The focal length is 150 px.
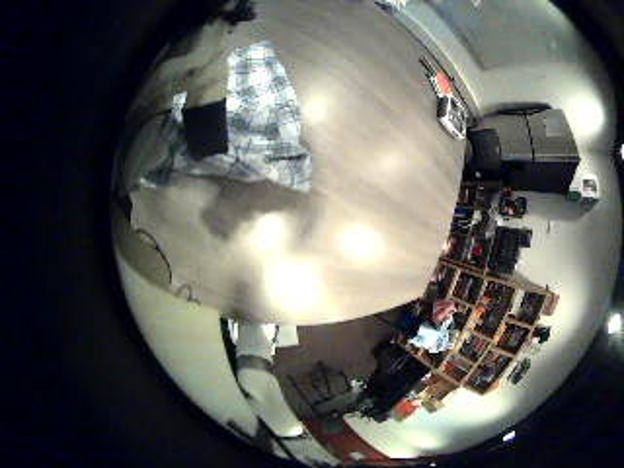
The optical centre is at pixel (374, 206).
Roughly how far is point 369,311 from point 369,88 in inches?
23.88

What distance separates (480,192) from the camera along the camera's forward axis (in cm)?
182.1

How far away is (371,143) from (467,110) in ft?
6.792

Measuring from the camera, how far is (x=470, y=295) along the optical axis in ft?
5.220

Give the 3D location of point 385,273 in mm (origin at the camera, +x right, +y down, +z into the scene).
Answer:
(30, 191, 388)

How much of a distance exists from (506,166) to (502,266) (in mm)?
1219

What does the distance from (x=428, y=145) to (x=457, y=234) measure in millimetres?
1942

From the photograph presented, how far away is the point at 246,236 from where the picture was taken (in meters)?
0.199

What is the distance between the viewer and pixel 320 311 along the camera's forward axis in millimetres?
284

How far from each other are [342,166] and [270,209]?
6.38 inches

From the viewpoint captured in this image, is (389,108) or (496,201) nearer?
(389,108)

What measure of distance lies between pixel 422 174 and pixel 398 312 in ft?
6.171

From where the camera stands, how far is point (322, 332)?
1.034 meters

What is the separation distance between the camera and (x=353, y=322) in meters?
1.223

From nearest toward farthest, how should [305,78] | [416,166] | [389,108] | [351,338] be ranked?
[305,78], [389,108], [416,166], [351,338]

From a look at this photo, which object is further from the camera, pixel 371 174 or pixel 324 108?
pixel 371 174

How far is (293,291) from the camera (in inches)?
9.81

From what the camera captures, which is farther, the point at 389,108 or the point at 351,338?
the point at 351,338

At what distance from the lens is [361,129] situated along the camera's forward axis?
1.024ft

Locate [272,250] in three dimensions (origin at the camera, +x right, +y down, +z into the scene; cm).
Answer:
(-18.7, 8.1, 22.6)

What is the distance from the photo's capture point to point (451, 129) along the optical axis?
50.8 cm

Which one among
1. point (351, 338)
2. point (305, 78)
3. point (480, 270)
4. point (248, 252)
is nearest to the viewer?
point (248, 252)

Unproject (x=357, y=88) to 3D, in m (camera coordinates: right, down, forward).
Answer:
(-0.040, -0.284, 0.294)
